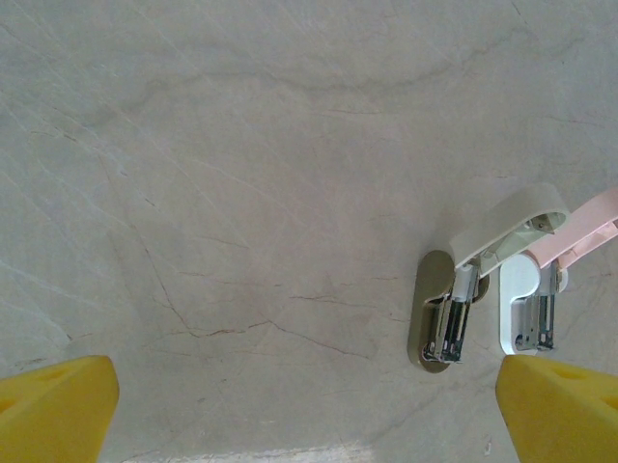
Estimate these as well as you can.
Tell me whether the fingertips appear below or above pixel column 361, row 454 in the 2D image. above
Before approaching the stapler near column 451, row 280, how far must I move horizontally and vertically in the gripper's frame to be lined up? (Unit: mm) right: 74 mm; down: 33 mm
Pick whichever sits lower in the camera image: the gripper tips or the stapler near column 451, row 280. the gripper tips
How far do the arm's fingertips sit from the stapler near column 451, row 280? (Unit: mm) 123 mm
